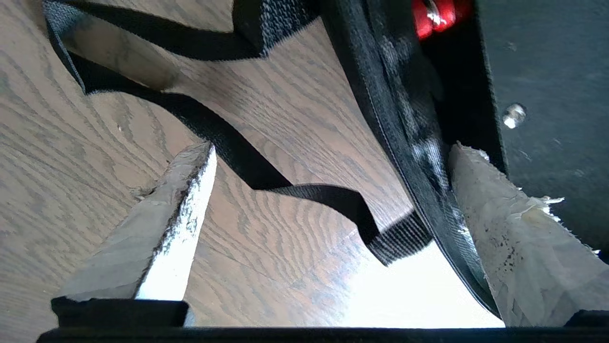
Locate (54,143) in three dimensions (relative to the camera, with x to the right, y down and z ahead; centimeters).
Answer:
(-19.3, -2.2, 23.4)

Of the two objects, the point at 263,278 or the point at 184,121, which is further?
the point at 263,278

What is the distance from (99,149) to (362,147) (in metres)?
0.219

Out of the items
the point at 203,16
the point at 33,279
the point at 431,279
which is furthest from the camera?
the point at 431,279

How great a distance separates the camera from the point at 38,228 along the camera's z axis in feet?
0.880

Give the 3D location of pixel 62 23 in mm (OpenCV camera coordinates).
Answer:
(-155, -95, 195)

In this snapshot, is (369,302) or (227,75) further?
(369,302)

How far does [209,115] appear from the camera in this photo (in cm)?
23.4

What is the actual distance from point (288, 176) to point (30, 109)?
0.651 feet

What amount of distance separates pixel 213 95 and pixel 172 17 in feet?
0.188

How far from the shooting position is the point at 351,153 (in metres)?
0.281

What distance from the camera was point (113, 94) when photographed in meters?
0.224

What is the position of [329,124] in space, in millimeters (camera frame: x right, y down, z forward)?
(20, -41, 263)

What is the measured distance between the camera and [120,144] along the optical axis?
243 mm

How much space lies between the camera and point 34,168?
241 millimetres

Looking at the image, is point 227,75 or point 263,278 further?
point 263,278

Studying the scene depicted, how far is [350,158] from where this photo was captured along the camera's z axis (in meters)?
0.283

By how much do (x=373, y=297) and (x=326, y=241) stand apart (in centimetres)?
12.5

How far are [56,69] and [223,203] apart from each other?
157mm

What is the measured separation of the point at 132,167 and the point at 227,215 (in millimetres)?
91

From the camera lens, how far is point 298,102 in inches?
9.78

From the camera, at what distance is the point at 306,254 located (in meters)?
0.336

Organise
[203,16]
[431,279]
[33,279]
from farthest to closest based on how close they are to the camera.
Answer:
[431,279], [33,279], [203,16]
